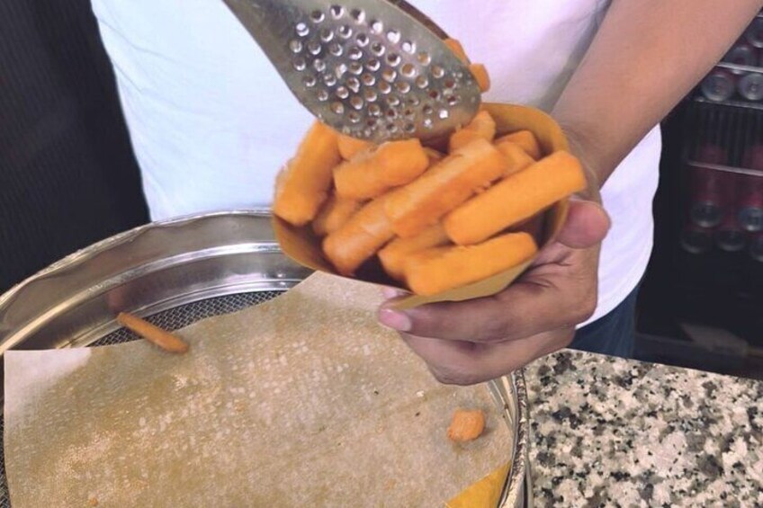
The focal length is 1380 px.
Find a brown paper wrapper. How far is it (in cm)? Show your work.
Pixel: (486, 287)
Endpoints: (310, 268), (567, 147)
Size in pixels = √((567 - 310)² + (268 - 147)²) = 284 px
True size ≈ 12.9 cm
Distance from the camera = focal length × true size / size in pixels = 1380 × 12.9 / 284 = 62.7 cm
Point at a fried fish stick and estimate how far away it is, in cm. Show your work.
Pixel: (515, 198)
Endpoints: (448, 234), (579, 164)
Size in pixels = √((579 - 448)² + (234 - 164)²) = 149 px
True size ≈ 6.4 cm
Distance from the camera = focal length × true size / size in pixels = 1380 × 6.4 / 149 = 59.3 cm
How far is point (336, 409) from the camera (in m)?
0.847
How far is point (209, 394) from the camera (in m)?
0.859
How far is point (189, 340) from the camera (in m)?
0.885
